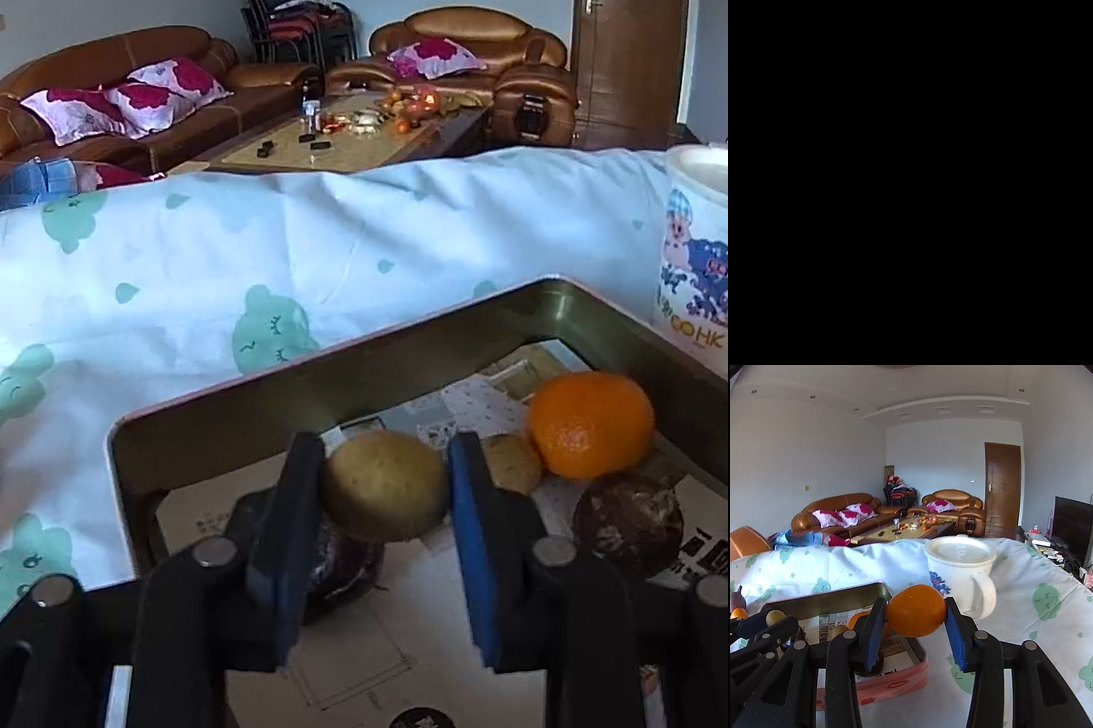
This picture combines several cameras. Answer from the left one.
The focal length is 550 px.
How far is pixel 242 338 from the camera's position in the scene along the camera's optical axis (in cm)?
27.6

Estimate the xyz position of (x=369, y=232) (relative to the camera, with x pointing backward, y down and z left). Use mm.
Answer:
(-291, -72, -2)

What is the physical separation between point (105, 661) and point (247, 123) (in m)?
2.87

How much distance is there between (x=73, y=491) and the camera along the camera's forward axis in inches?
7.86

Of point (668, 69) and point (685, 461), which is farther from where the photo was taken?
point (668, 69)

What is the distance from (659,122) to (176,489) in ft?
14.72

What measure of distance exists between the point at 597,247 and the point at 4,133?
247.1 centimetres

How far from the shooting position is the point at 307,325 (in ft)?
0.93

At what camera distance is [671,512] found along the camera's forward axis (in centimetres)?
15.1

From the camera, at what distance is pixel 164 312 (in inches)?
10.95

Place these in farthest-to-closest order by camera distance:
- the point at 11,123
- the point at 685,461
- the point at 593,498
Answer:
the point at 11,123
the point at 685,461
the point at 593,498

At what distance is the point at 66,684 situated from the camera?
0.06 meters

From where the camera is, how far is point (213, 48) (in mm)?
3069

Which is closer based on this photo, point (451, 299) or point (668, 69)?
point (451, 299)

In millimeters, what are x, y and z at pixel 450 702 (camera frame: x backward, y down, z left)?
(-135, 99, -24)

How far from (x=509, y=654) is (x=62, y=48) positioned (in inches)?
130.28

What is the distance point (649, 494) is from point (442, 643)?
0.265ft

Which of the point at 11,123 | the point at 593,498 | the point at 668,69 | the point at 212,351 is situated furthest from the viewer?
the point at 668,69

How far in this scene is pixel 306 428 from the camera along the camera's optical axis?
0.702ft

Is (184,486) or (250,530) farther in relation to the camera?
(184,486)

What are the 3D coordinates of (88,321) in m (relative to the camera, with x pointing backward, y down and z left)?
(-0.272, -0.020, 0.151)

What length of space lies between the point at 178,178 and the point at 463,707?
29.9 centimetres

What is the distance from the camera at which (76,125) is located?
1881 mm
